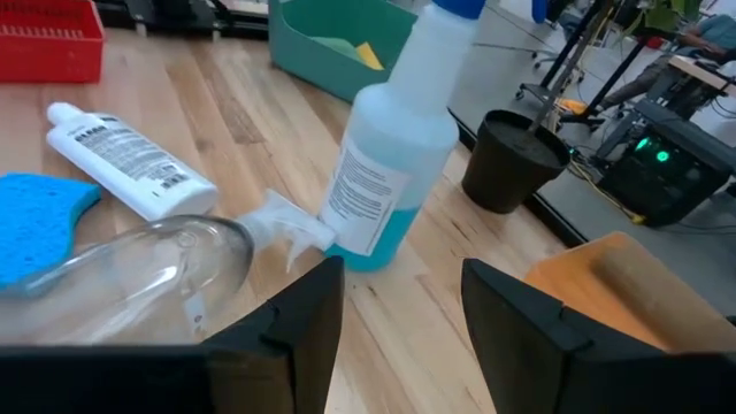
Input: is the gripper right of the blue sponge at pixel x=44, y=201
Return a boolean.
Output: true
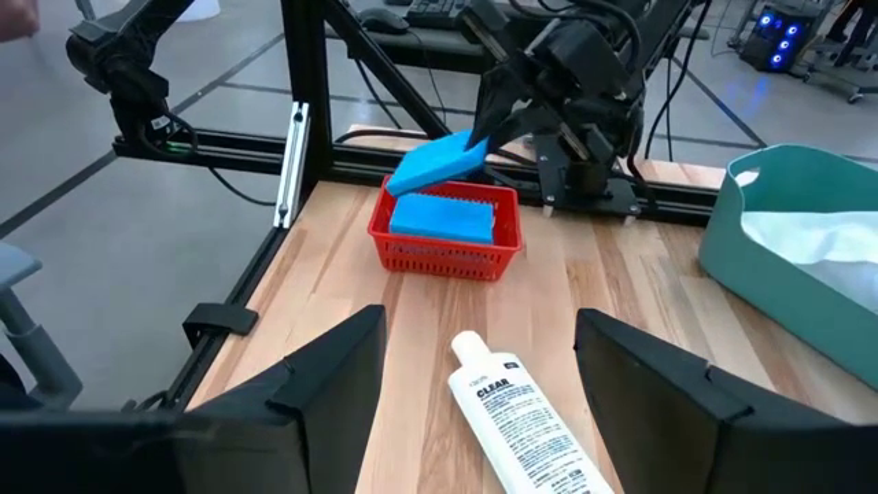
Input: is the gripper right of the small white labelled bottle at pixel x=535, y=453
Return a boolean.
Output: false
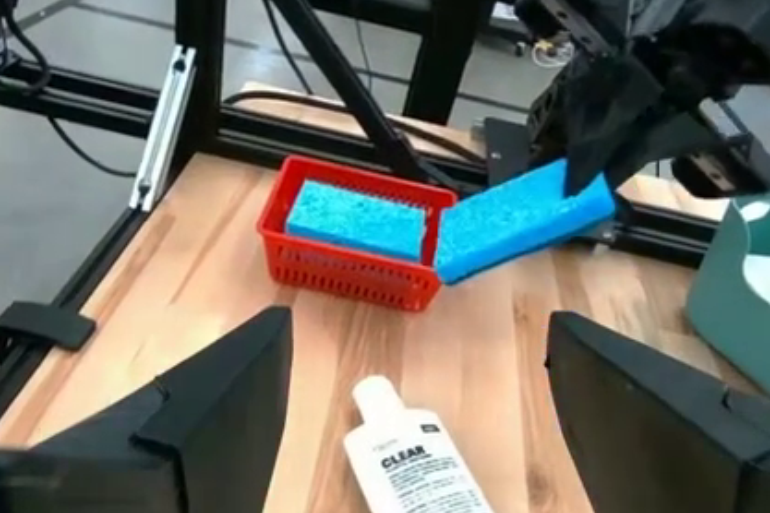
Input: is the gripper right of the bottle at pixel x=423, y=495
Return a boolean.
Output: false
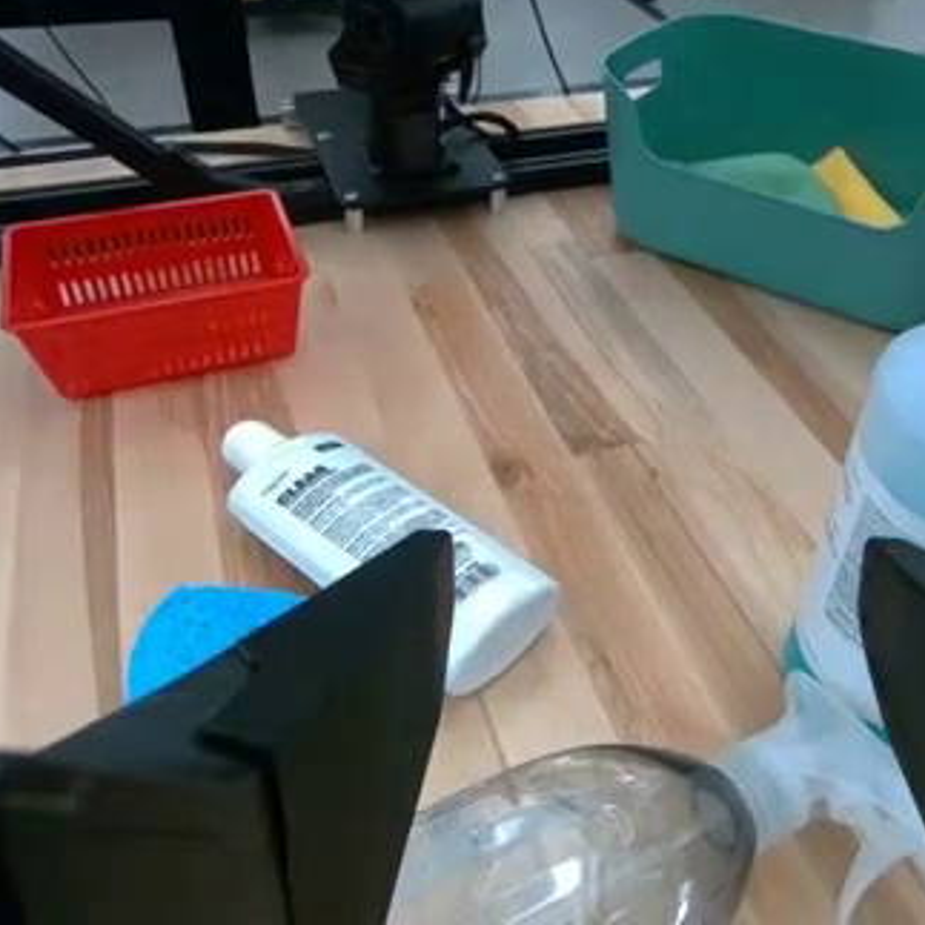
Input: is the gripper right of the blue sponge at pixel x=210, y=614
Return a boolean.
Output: true
